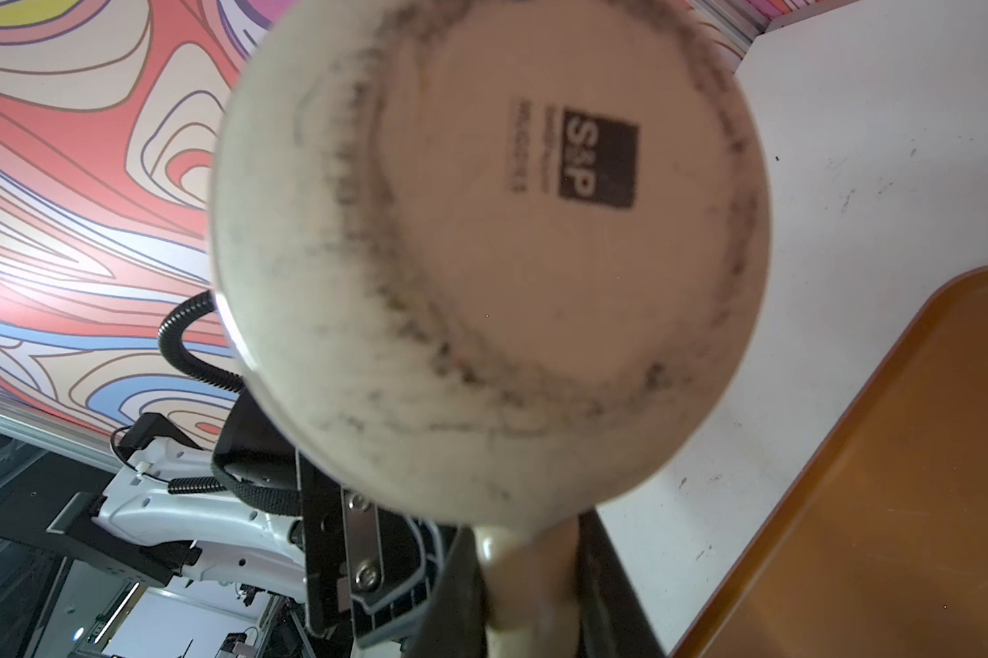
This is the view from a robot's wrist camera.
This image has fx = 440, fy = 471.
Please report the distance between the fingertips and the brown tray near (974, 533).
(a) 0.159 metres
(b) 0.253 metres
b
